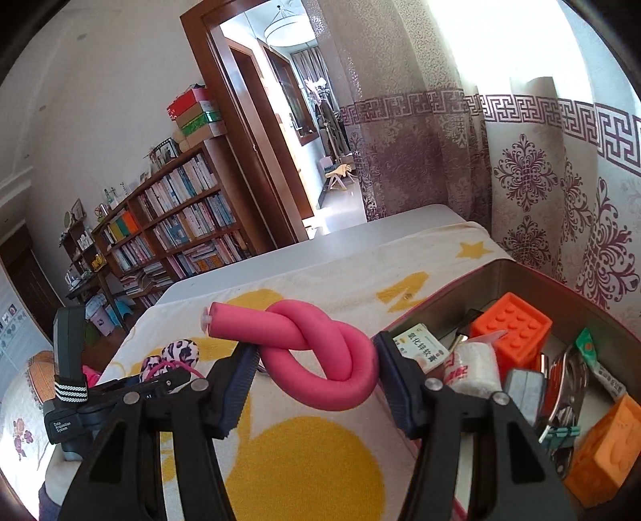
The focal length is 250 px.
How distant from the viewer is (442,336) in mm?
216

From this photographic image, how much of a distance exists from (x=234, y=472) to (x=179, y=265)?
177.5cm

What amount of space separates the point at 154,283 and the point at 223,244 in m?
0.880

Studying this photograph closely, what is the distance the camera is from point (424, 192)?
1.583 feet

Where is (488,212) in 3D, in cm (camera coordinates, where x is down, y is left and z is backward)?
(-12.9, -36.6, -41.4)

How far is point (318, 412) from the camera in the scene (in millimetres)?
201

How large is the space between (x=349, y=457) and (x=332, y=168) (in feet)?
11.993

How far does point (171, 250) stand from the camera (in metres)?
1.539

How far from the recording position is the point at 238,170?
51.50 inches

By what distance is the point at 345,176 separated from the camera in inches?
134.60

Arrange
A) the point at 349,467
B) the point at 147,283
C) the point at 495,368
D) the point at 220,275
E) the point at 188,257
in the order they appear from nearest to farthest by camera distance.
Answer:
1. the point at 495,368
2. the point at 349,467
3. the point at 220,275
4. the point at 188,257
5. the point at 147,283

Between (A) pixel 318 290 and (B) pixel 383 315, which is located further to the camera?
(A) pixel 318 290

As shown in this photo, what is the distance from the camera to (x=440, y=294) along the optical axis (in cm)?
19.6

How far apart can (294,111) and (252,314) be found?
340.1cm

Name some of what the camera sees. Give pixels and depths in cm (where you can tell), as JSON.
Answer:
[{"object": "small grey box", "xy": [525, 391]}, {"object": "knot", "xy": [321, 353], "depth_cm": 10.6}, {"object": "orange studded block", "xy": [511, 327], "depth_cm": 13.8}]

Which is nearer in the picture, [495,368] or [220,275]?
[495,368]

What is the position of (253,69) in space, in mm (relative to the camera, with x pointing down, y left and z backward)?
(-2021, 611, -1756)

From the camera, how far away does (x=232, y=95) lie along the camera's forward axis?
1.074 meters
